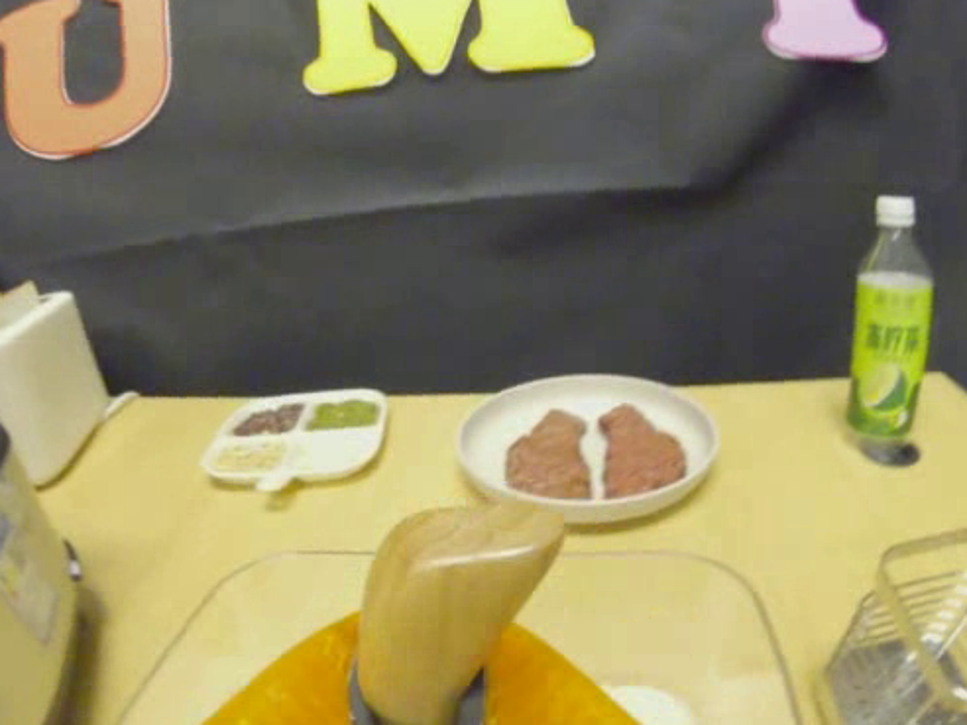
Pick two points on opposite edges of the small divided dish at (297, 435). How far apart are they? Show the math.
Real span ≈ 17.2 cm
Edges: (204, 455), (385, 429)
Apparent span = sqrt((385 - 204)^2 + (455 - 429)^2) = 183 px
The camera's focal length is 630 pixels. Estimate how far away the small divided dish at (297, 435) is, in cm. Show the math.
Distance from the camera = focal length * real span / apparent span = 630 * 17.2 / 183 = 59.2 cm
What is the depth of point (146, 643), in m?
0.333
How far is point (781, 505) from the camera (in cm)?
39.2
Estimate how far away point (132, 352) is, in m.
0.791
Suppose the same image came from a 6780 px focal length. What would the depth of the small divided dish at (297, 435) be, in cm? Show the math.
Distance from the camera = focal length * real span / apparent span = 6780 * 17.2 / 183 = 637.2 cm
